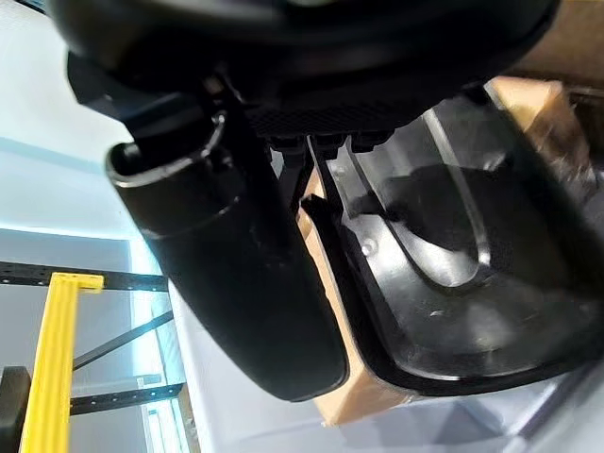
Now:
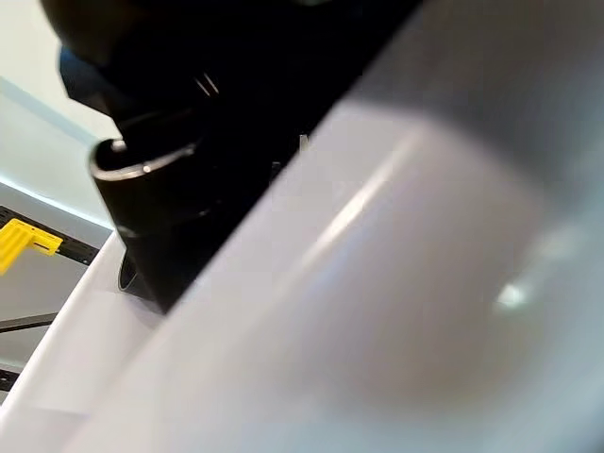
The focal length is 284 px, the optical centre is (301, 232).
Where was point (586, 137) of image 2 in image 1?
out of view
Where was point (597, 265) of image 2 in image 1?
out of view
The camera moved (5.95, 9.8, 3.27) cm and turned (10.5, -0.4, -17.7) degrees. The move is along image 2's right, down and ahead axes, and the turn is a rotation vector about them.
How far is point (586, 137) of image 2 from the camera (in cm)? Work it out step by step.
Same point in image 1: out of view, so can't triangulate
Depth by eye ≈ 5.8 cm
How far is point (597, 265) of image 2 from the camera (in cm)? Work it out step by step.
Same point in image 1: out of view, so can't triangulate
Depth by eye ≈ 7.0 cm
